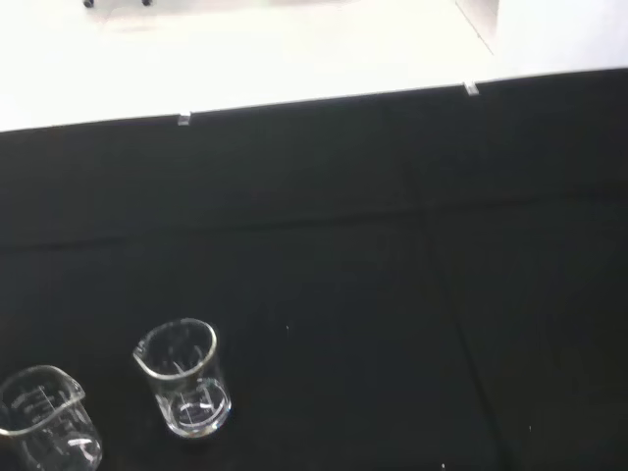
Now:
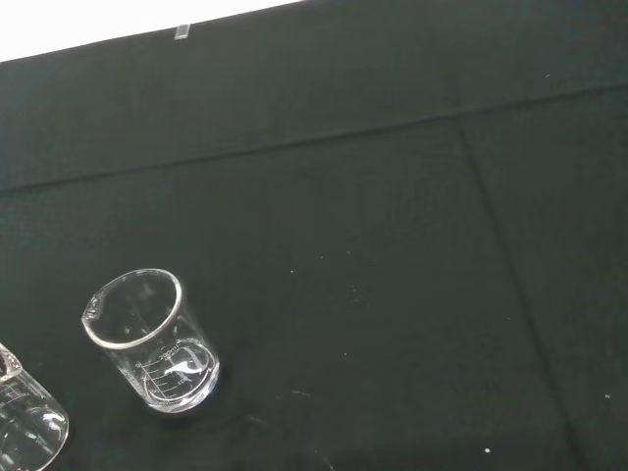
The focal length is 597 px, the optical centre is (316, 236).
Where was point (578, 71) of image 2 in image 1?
[510, 181]
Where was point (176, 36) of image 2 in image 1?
[179, 122]
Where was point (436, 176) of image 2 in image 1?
[401, 256]
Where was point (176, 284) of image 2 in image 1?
[212, 332]
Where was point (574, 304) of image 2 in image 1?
[507, 361]
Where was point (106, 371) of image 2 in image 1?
[132, 404]
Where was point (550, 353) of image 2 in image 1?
[490, 397]
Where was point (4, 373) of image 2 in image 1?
[68, 398]
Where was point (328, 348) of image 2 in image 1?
[318, 390]
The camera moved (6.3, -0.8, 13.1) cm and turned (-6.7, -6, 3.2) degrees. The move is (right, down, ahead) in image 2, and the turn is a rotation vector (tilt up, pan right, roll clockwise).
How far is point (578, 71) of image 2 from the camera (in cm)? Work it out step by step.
Match in image 1: (510, 181)
Lens distortion: small
Without the rotation = (510, 181) rotated by (6.7, 6, -3.2) degrees = (581, 92)
Disparity in y = 92 - 71 = 21 px
Pixels from centre = 92 - 236 = -144 px
Depth = (focal length * move down - pixels from centre * move ahead) / disparity = (597 * (-0.8) - (-144) * 13.1) / 21 = (-477.6 - (-1886.4)) / 21 = 1408.8 / 21 = 67.1 cm
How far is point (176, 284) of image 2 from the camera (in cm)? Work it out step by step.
Match in image 1: (212, 332)
Lens distortion: small
Without the rotation = (212, 332) rotated by (6.7, 6, -3.2) degrees = (280, 264)
Disparity in x = 280 - 176 = 104 px
Pixels from centre = 280 - 316 = -36 px
Depth = (focal length * move right - pixels from centre * move ahead) / disparity = (597 * 6.3 - (-36) * 13.1) / 104 = (3761.1 - (-471.6)) / 104 = 4232.7 / 104 = 40.7 cm
